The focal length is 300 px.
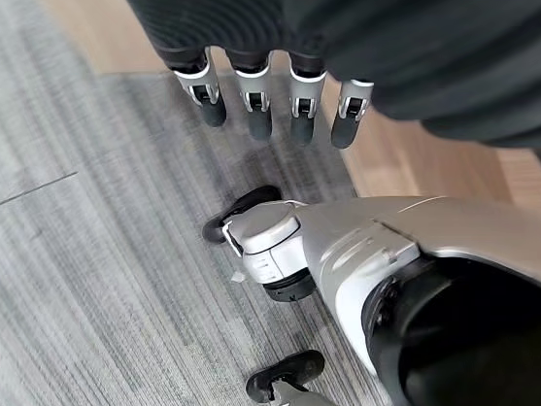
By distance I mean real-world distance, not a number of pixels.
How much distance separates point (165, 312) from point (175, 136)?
36.4 centimetres

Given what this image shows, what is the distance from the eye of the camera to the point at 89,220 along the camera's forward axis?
23.85 inches

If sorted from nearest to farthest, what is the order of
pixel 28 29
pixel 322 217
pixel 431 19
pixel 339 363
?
1. pixel 431 19
2. pixel 322 217
3. pixel 28 29
4. pixel 339 363

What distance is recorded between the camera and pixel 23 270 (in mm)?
589

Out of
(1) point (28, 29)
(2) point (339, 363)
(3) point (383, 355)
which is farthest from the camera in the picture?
(2) point (339, 363)

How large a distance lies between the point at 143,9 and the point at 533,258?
0.151m

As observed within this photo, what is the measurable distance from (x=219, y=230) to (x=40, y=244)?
1.104 ft

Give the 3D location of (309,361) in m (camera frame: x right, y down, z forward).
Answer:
(0.088, 0.361, 0.675)

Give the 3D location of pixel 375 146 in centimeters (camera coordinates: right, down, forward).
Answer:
(22.5, -12.1, 64.8)

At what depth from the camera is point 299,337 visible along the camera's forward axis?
0.683 metres

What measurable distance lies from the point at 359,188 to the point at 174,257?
435 millimetres

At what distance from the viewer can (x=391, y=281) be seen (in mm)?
154

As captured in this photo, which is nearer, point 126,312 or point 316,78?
point 316,78

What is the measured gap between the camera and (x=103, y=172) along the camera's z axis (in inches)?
23.90

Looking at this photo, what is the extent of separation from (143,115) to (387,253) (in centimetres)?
59.0

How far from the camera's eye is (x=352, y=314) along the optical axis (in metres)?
0.167

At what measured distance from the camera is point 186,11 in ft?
0.225

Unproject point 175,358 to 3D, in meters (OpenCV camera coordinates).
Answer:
(-0.201, 0.331, 0.639)

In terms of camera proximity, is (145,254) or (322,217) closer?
(322,217)

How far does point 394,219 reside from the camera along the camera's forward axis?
18.6 cm

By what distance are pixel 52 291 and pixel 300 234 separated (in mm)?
559

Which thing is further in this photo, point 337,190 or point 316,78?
point 337,190

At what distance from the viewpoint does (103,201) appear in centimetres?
60.9
